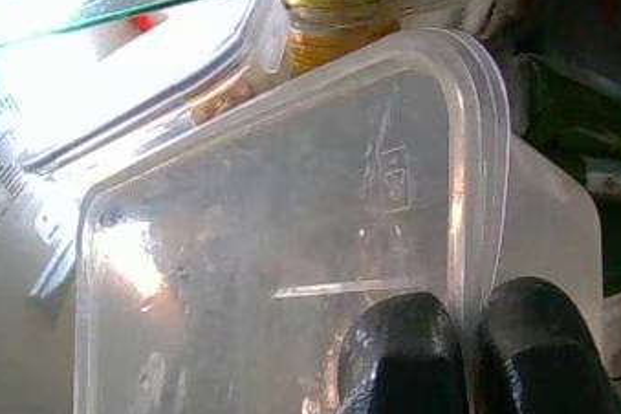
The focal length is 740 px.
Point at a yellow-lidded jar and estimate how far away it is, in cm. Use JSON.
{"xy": [339, 8], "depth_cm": 39.0}
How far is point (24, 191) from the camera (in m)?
0.395
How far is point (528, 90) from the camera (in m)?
0.411
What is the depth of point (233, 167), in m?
0.161
